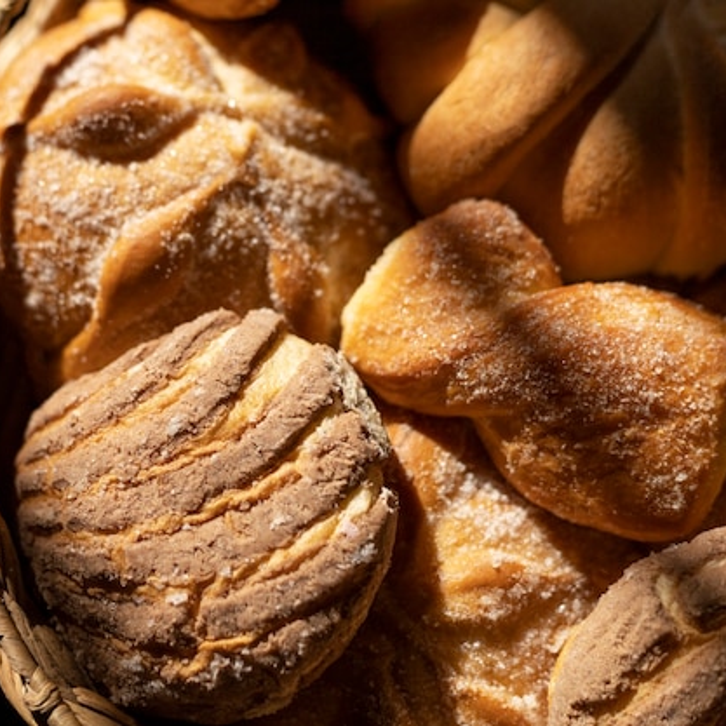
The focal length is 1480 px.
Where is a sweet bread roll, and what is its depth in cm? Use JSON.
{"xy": [554, 371], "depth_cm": 41.6}
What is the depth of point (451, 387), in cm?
42.5
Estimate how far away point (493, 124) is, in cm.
44.7
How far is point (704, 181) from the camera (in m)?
0.44
